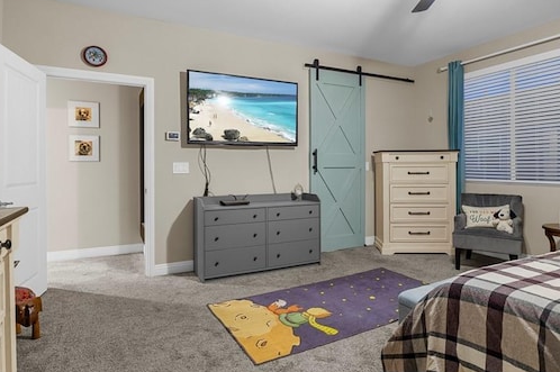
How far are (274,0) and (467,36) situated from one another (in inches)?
94.3

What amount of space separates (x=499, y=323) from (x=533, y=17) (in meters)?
3.66

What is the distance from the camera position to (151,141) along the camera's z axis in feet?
11.7

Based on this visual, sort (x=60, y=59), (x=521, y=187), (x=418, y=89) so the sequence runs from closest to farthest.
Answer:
(x=60, y=59) < (x=521, y=187) < (x=418, y=89)

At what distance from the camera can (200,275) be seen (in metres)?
3.47

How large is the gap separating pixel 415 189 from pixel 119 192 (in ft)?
12.6

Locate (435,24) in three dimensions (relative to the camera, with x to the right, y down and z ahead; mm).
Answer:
(1657, -1724, 3576)

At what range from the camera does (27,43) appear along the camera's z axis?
3.08 meters

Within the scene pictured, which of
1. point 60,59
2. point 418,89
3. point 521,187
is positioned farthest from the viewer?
point 418,89

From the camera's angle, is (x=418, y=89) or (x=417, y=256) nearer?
(x=417, y=256)

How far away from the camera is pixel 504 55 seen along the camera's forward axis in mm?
3950

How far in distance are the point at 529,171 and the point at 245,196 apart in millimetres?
3186

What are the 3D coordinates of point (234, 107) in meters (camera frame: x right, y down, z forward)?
(-0.50, -0.88, 3.84)

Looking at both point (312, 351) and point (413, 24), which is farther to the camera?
point (413, 24)

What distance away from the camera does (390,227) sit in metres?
4.45

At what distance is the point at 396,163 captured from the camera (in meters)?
4.43

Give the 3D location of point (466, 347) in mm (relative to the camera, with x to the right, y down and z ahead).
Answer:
(622, 538, 1178)

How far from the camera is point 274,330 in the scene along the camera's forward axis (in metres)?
2.40

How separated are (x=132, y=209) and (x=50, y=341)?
2573 millimetres

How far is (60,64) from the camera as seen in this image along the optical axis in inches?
126

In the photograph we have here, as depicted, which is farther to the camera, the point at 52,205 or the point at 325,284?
the point at 52,205

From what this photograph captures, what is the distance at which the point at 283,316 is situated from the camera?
8.61 ft

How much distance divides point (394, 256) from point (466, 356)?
3.23 meters
